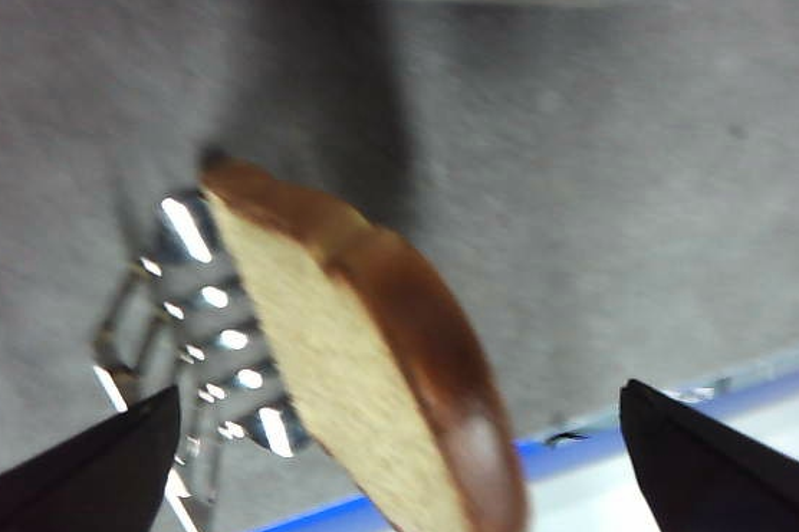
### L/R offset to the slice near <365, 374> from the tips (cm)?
left: 1.0 cm

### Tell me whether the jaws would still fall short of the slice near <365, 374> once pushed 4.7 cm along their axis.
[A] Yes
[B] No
B

